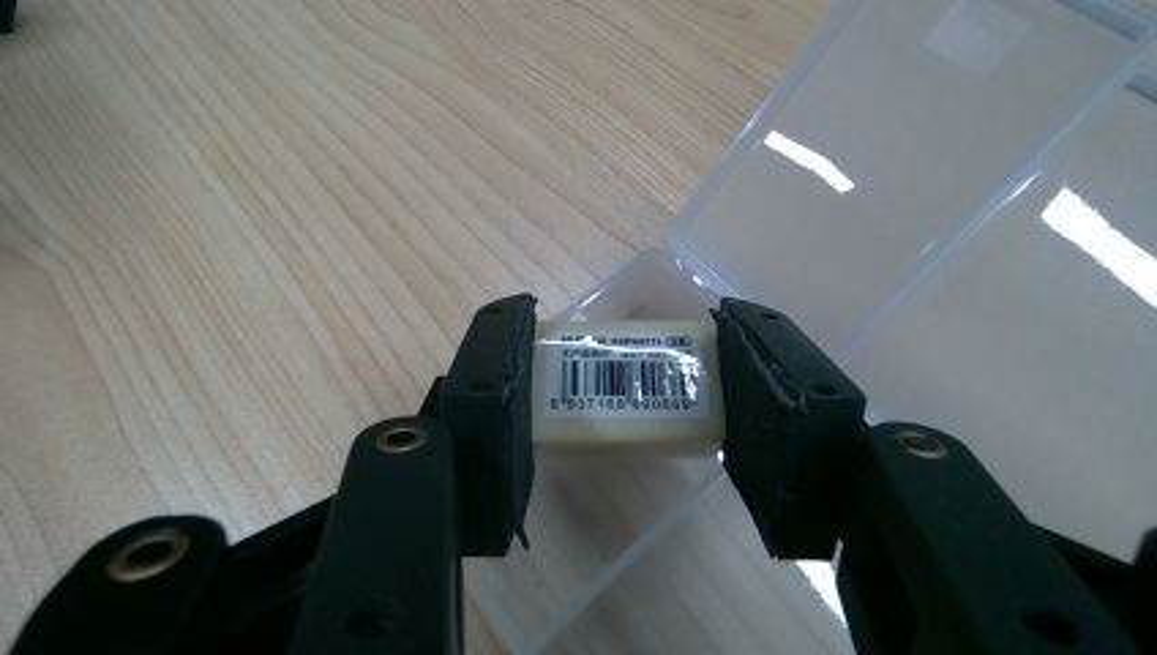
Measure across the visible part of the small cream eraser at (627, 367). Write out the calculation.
True size ≈ 2.0 cm
Opposite edges: (627, 323), (627, 443)
Size in the image = 443 - 323 = 120 px
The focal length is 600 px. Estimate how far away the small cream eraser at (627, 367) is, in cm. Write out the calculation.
Distance = focal length * true size / size in the image = 600 * 2.0 / 120 = 10.0 cm
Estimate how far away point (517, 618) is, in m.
0.109
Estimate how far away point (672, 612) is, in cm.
11.1
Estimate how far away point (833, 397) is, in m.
0.071
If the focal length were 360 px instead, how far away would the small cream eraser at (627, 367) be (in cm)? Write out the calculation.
Distance = focal length * true size / size in the image = 360 * 2.0 / 120 = 6.0 cm
